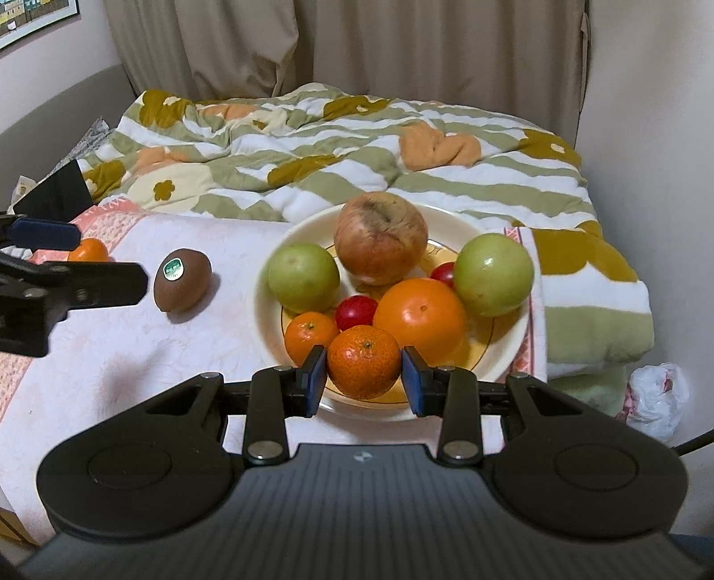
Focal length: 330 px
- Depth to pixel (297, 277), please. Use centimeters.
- 22.3 cm
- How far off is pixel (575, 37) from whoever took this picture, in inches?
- 29.4 in
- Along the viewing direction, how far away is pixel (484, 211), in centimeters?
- 61.8 cm
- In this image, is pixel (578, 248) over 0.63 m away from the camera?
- no
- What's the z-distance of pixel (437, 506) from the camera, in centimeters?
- 4.2 cm
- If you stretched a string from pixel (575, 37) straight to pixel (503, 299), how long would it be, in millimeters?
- 1207 mm
